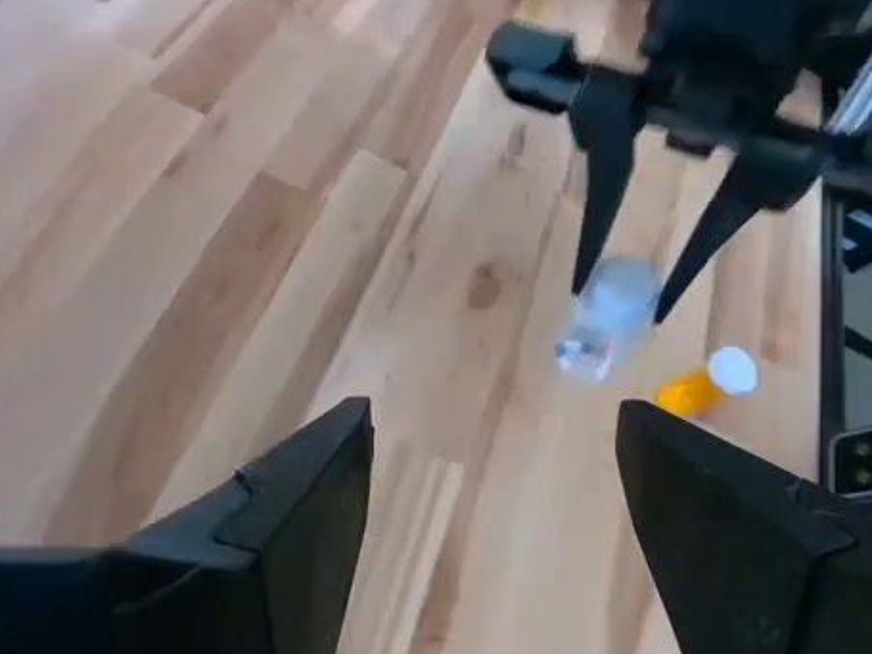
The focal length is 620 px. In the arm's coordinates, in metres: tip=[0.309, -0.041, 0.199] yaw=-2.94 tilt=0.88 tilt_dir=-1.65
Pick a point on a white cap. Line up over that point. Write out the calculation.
White cap: pixel (729, 365)
Where the gripper would land: (332, 565)
Gap right in the picture ≈ 0.199 m
Gap up in the picture ≈ 0.102 m
Picture right, in the arm's axes = (cos(yaw), sin(yaw)) = (cos(-2.94), sin(-2.94)) = (-0.980, -0.200)
Picture up, in the arm's axes = (-sin(yaw), cos(yaw)) = (0.200, -0.980)
Move = gap right * picture right + gap up * picture up = 0.199 * (-0.980, -0.200) + 0.102 * (0.200, -0.980) = (-0.175, -0.140) m
Target = tip + move = (0.309, -0.041) + (-0.175, -0.140) = (0.134, -0.181) m
Distance to move = sqrt((-0.175)^2 + (-0.140)^2) = 0.224 m
Lined up to begin with (within 0.02 m)? 0.224 >= 0.02, so no
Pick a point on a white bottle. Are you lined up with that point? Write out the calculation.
White bottle: pixel (614, 305)
Where the gripper would land: (332, 565)
Gap right in the picture ≈ 0.112 m
Gap up in the picture ≈ 0.110 m
Picture right, in the arm's axes = (cos(yaw), sin(yaw)) = (cos(-2.94), sin(-2.94)) = (-0.980, -0.200)
Picture up, in the arm's axes = (-sin(yaw), cos(yaw)) = (0.200, -0.980)
Move = gap right * picture right + gap up * picture up = 0.112 * (-0.980, -0.200) + 0.110 * (0.200, -0.980) = (-0.088, -0.130) m
Target = tip + move = (0.309, -0.041) + (-0.088, -0.130) = (0.221, -0.171) m
Distance to move = sqrt((-0.088)^2 + (-0.130)^2) = 0.157 m
Lined up (within 0.02 m)? 0.157 >= 0.02, so no
